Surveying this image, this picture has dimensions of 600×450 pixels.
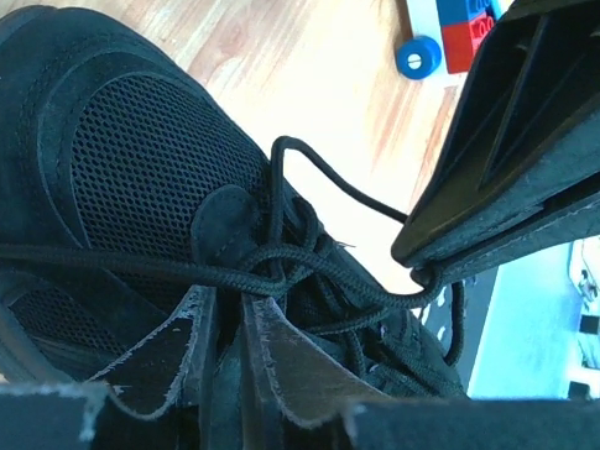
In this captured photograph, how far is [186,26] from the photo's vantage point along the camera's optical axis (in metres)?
0.223

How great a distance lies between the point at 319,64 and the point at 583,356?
805 millimetres

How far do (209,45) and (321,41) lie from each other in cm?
8.8

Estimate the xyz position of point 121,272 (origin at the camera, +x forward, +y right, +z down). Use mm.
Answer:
(131, -45, 12)

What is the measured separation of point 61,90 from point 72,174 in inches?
0.77

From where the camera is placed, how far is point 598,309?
3.117ft

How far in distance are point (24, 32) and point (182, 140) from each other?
0.046m

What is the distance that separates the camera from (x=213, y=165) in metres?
0.145

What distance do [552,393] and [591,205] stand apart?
0.716m

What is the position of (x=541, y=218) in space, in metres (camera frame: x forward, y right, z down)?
(0.145, 0.061, -0.002)

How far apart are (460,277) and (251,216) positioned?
66 mm

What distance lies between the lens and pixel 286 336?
0.099m

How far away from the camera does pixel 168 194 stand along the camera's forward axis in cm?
13.5

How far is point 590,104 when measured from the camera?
0.121 m

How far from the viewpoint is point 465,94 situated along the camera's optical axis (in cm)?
17.0

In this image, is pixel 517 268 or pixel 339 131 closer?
pixel 339 131

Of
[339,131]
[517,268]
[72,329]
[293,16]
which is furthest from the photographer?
[517,268]

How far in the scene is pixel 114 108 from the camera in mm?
127

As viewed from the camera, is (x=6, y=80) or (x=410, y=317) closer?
(x=6, y=80)

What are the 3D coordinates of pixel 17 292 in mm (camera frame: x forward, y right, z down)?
(131, -74, 18)

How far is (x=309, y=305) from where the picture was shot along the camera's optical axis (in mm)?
162

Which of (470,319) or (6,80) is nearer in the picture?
(6,80)

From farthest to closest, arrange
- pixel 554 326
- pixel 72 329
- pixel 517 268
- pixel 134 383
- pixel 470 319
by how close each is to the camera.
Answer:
pixel 554 326 → pixel 517 268 → pixel 470 319 → pixel 72 329 → pixel 134 383
